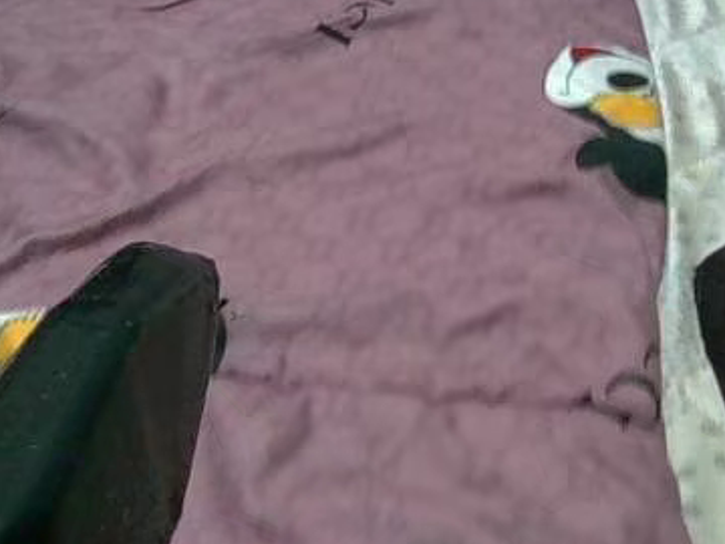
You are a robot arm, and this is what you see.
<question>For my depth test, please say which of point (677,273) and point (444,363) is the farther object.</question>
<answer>point (677,273)</answer>
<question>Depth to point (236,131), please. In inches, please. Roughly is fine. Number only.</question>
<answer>16</answer>
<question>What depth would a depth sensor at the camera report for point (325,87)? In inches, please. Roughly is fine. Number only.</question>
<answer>17</answer>
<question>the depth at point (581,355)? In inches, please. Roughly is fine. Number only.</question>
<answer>12</answer>
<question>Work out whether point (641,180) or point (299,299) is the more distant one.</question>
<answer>point (641,180)</answer>
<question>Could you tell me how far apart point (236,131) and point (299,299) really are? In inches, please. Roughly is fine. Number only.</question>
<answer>5</answer>
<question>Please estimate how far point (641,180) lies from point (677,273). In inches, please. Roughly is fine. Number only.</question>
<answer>2</answer>
